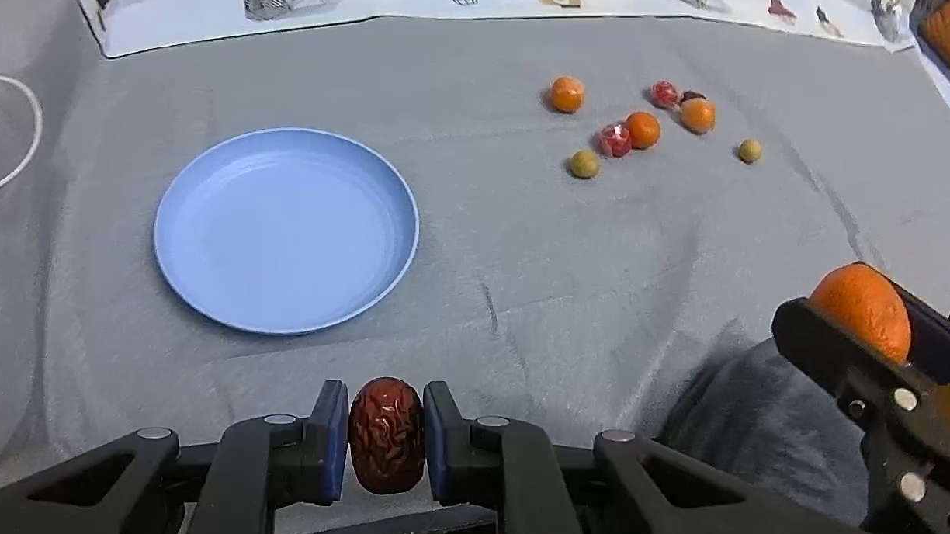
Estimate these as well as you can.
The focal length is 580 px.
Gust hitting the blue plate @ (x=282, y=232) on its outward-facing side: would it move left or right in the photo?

Right.

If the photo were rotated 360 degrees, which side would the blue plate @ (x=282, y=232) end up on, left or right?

Left.

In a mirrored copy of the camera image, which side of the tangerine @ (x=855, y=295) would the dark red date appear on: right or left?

Right.

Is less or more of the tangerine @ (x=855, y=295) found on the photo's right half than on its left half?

More.

